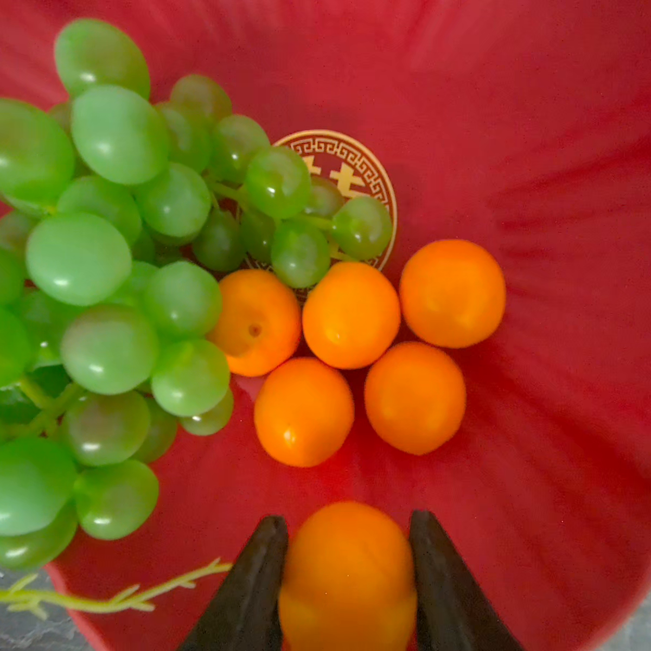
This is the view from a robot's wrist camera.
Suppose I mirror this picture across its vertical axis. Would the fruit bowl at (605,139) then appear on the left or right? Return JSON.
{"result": "left"}
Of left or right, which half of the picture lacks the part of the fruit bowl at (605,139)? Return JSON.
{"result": "left"}
